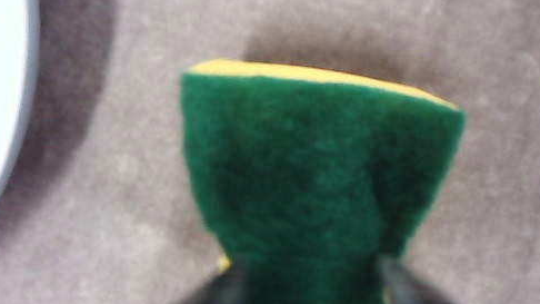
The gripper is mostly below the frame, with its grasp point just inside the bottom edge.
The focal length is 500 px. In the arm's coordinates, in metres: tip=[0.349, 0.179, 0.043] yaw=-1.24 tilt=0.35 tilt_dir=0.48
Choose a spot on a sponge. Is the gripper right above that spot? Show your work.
Sponge: at (319, 166)
Spot straight below the gripper: (324, 265)
Error right in the image ≈ -0.001 m
Error up in the image ≈ 0.031 m
Image right, in the arm's axes = (cos(yaw), sin(yaw)) = (cos(-1.24), sin(-1.24)) = (0.325, -0.946)
Image up, in the arm's axes = (-sin(yaw), cos(yaw)) = (0.946, 0.325)
Move = error right × image right + error up × image up = -0.001 × (0.325, -0.946) + 0.031 × (0.946, 0.325) = (0.029, 0.011) m
New position = tip + move = (0.349, 0.179) + (0.029, 0.011) = (0.378, 0.190) m
Length of the move = √(0.029² + 0.011²) = 0.031 m
Lined up (within 0.02 m)? 0.031 ≥ 0.02, so no
